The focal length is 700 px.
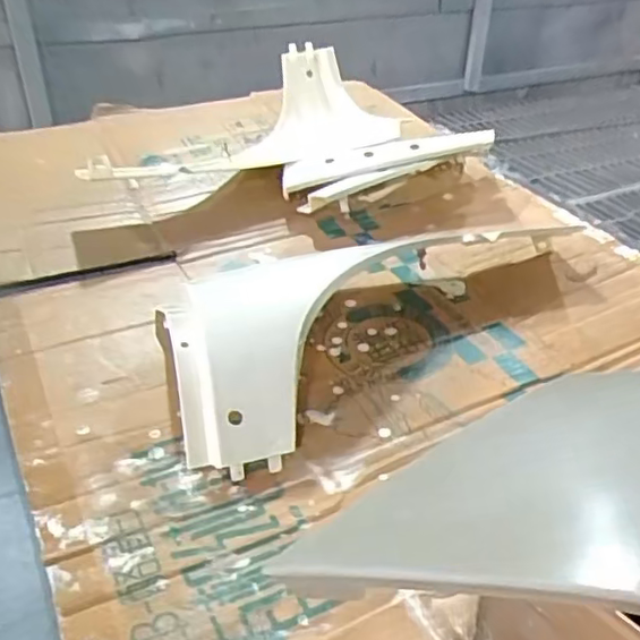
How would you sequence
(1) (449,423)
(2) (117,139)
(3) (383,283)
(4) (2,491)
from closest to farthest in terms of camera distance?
(4) (2,491) → (1) (449,423) → (3) (383,283) → (2) (117,139)

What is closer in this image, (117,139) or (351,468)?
(351,468)

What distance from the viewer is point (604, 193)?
6.985ft

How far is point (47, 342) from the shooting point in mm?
569

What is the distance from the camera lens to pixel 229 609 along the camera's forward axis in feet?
1.254

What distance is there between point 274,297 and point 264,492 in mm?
156

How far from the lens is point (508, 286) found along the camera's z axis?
2.186 feet

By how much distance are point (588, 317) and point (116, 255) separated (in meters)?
0.446

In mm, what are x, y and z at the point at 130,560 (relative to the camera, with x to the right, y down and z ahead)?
(-109, 139, 407)

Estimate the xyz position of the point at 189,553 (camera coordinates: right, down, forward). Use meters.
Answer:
(-0.077, 0.137, 0.414)

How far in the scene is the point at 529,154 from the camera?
2.359 metres

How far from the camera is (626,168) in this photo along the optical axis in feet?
7.419

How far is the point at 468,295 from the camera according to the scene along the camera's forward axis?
651 millimetres

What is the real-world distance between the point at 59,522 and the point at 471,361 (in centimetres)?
32.7

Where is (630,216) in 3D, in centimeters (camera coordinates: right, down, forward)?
(90.3, -30.0, 201.7)

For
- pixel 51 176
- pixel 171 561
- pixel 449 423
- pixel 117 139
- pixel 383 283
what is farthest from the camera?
pixel 117 139

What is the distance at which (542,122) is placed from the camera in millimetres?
2579

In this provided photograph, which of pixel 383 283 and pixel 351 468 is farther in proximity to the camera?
pixel 383 283

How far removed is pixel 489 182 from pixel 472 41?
1884 millimetres

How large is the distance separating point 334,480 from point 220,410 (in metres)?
0.089

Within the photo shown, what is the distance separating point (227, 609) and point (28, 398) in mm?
229

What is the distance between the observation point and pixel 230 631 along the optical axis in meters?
0.372

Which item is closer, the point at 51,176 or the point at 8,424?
the point at 8,424
